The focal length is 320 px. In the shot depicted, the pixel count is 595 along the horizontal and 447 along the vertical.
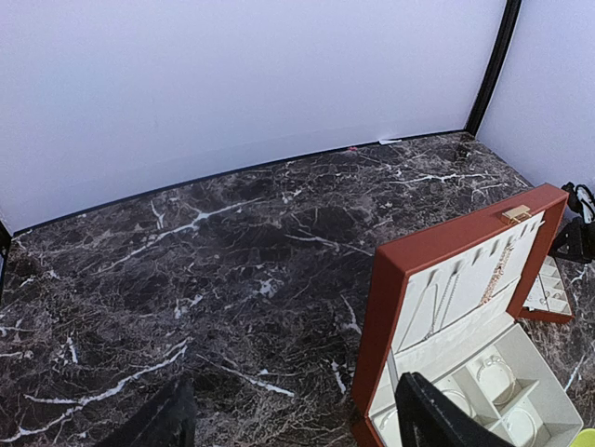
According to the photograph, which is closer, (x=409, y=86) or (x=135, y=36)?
(x=135, y=36)

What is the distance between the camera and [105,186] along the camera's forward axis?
0.488 m

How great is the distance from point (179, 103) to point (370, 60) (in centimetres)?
36.4

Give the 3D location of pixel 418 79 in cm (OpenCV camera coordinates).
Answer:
(29.3, -32.8, 63.3)

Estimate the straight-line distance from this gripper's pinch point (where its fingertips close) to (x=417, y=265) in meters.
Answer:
0.100

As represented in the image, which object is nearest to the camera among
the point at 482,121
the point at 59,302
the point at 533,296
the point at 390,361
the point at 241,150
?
the point at 390,361

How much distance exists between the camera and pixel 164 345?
332 millimetres

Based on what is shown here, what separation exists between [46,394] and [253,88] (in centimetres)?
53.7

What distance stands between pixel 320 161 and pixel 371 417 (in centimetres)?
46.8

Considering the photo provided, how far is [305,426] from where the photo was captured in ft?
0.928

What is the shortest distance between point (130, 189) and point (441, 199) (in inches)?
22.33

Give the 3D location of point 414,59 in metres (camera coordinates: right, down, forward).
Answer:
(0.266, -0.354, 0.585)

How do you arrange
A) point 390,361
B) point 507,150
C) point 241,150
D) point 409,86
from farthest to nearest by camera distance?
point 507,150 → point 409,86 → point 241,150 → point 390,361

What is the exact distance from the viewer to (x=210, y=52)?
1.389 ft

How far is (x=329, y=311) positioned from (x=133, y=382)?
248 millimetres

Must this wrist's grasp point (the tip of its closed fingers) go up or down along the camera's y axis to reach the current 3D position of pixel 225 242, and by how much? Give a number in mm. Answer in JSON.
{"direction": "up", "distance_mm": 29}

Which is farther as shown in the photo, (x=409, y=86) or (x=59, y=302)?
(x=409, y=86)

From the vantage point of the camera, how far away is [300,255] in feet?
1.450

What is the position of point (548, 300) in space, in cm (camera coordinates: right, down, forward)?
(40.7, 11.9, 37.8)

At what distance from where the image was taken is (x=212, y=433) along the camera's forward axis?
0.883 ft

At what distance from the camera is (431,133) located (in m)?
0.746

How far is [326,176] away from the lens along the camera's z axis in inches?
22.52

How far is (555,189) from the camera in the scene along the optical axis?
0.768 feet

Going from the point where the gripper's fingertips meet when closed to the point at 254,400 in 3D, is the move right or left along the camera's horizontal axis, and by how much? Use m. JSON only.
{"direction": "left", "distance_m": 0.040}

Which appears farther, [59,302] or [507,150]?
[507,150]

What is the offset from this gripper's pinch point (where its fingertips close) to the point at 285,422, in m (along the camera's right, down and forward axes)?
(-0.006, 0.148, 0.192)

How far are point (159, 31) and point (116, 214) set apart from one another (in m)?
0.294
